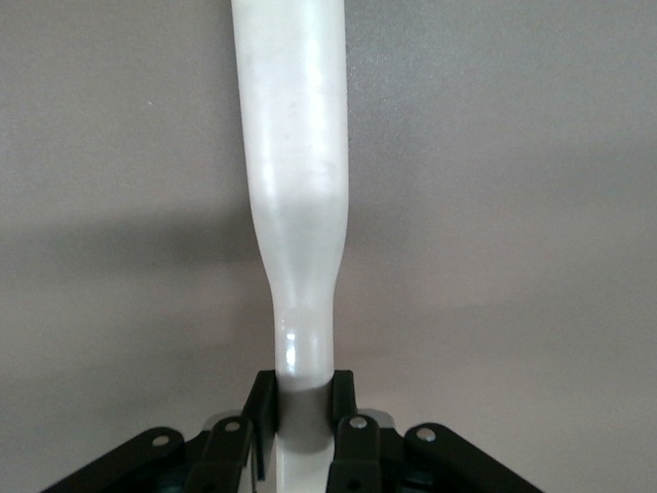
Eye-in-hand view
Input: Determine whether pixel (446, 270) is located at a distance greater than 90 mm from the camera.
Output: Yes
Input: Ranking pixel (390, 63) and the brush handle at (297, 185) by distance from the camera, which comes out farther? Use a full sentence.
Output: Between pixel (390, 63) and the brush handle at (297, 185), the object deeper in the scene is pixel (390, 63).
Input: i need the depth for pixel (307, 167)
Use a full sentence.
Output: As far as I can tell, pixel (307, 167) is 140 mm from the camera.
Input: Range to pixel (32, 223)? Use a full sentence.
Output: The depth of pixel (32, 223) is 187 mm.
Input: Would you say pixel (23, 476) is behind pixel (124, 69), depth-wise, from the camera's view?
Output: Yes
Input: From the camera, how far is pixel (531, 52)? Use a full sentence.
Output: Measured from the camera, pixel (531, 52) is 182 mm away.
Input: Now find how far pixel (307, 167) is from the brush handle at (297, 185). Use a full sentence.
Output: Measured in 3D, the distance from the brush handle at (297, 185) to pixel (307, 167) is 7 mm.
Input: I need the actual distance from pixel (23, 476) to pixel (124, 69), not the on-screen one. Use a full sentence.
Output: Going straight from pixel (23, 476) to pixel (124, 69) covers 224 mm.
